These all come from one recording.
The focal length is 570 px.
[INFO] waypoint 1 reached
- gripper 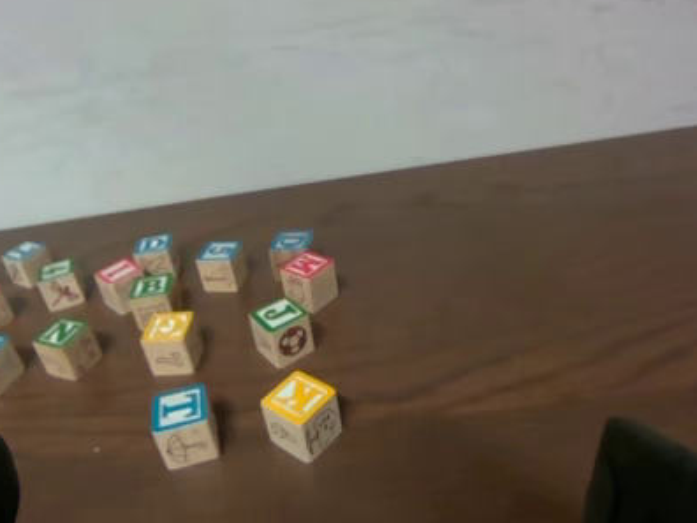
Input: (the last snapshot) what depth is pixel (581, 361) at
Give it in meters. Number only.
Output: 0.346
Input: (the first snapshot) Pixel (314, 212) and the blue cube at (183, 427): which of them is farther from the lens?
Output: pixel (314, 212)
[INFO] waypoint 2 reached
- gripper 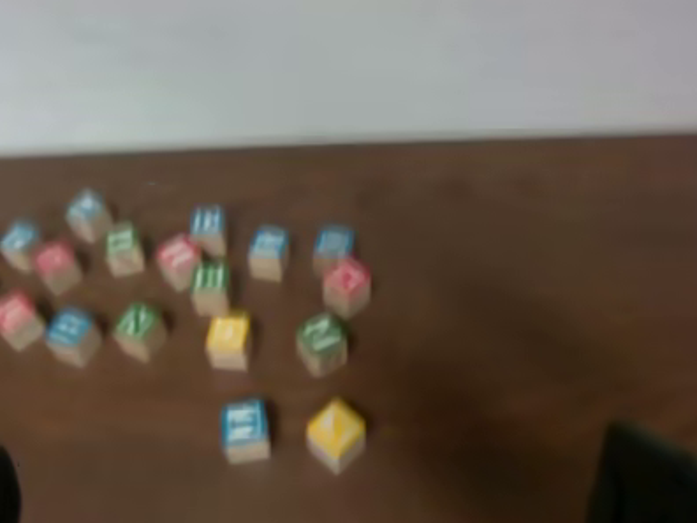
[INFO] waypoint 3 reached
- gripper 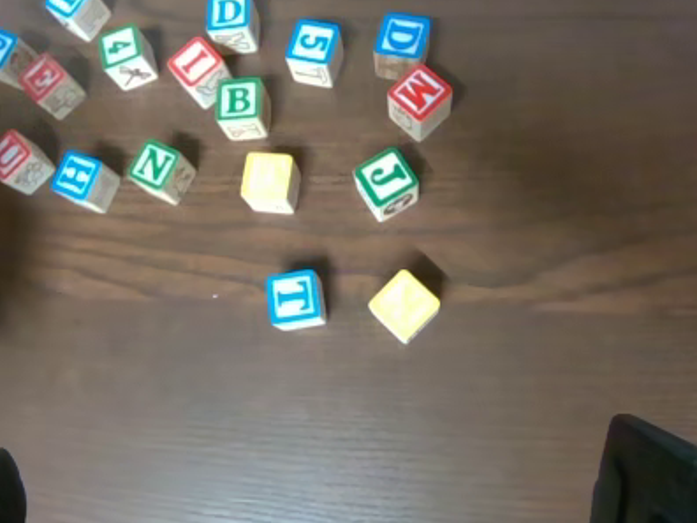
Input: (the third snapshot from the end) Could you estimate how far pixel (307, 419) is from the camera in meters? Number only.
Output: 0.286
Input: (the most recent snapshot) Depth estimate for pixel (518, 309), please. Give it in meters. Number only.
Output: 0.356
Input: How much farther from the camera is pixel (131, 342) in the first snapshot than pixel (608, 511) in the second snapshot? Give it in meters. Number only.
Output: 0.310
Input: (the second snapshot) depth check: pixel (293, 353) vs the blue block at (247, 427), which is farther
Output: pixel (293, 353)
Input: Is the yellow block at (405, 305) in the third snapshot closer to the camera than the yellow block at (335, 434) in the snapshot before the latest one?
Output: Yes.
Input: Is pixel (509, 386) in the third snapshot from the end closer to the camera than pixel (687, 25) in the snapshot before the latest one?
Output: Yes.
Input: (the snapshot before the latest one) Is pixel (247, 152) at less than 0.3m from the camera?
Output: No.
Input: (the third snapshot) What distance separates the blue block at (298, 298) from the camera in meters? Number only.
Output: 0.339
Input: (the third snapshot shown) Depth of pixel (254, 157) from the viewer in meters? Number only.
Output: 0.364
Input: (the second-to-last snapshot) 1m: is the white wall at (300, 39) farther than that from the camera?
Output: No.
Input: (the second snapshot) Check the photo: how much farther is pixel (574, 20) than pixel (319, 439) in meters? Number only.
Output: 0.160
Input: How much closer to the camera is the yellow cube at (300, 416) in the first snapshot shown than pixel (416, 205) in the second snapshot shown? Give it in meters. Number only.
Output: 0.291
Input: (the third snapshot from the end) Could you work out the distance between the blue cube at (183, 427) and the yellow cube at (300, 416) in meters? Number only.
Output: 0.062
